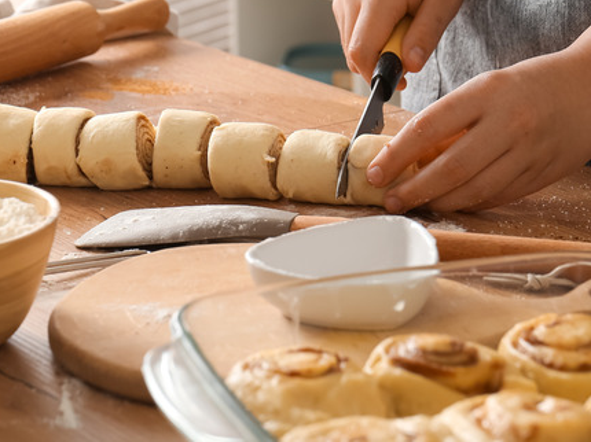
The estimated depth of the cinnamon swirl in dough @ column 304, row 387 from the camera is 79.5 cm.
From the cinnamon swirl in dough @ column 304, row 387 to the baked cinnamon roll @ column 437, row 371 it is 6.2 cm.
Of the baked cinnamon roll @ column 437, row 371 and the spot at pixel column 329, row 158, the more remote from the camera is the spot at pixel column 329, row 158.
The spot at pixel column 539, row 72 lies at a distance from the spot at pixel column 329, row 158 of about 15.6 cm.
Looking through the camera, the spot at pixel column 529, row 92 is about 111.7 cm away.
The estimated depth of the spot at pixel column 539, row 72 from the camera is 112.4 cm.
